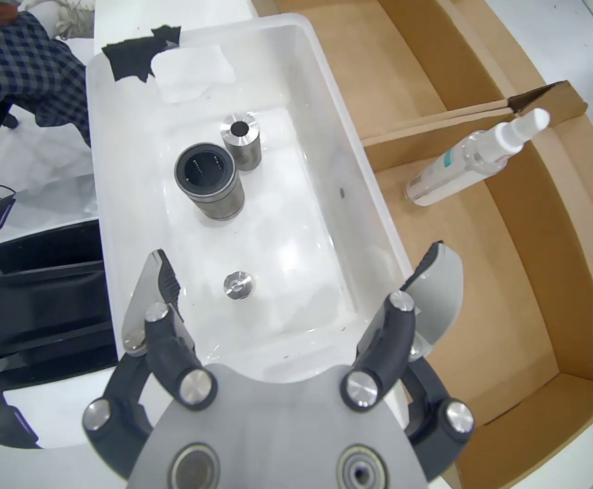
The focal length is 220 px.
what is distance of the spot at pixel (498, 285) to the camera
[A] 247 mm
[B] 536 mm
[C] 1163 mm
A
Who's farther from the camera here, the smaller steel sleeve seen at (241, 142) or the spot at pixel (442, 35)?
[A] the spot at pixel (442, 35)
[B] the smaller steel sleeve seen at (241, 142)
A
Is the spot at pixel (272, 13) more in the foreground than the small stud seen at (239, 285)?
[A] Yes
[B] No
B
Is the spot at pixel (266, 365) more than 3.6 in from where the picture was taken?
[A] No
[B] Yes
B
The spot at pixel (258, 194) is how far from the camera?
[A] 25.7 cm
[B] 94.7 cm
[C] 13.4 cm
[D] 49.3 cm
A
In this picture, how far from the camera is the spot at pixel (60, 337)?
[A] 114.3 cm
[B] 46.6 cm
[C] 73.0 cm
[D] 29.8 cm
B
